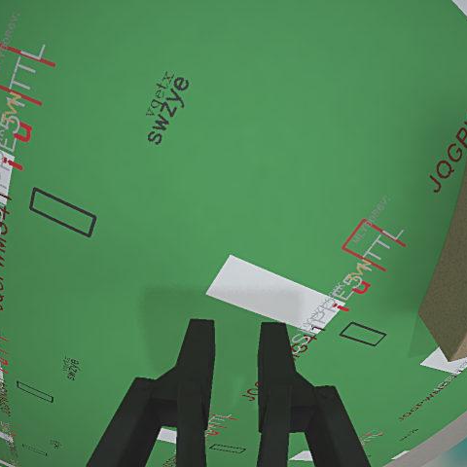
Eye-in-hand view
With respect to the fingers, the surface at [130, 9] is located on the left.
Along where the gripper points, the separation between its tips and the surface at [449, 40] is 48 mm.
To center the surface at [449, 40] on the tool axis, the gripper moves 93 mm to the right and 124 mm up.
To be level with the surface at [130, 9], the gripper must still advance 36 mm.
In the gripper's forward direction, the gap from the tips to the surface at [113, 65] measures 35 mm.
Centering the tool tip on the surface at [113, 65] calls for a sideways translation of 49 mm to the left.
